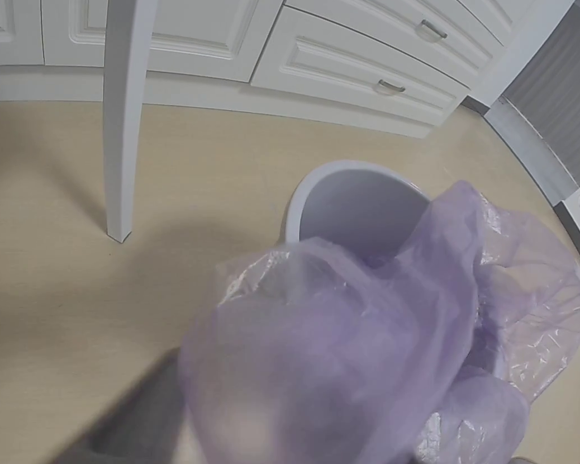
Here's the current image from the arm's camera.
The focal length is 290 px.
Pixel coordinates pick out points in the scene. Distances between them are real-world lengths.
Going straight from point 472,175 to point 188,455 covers 133.8 centimeters.
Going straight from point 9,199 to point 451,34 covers 100.8 centimeters.
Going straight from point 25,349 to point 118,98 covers 29.6 centimeters.
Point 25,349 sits 23.1 centimeters from the camera.
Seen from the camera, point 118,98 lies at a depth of 18.2 centimeters.
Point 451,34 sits 61.6 centimeters from the camera.
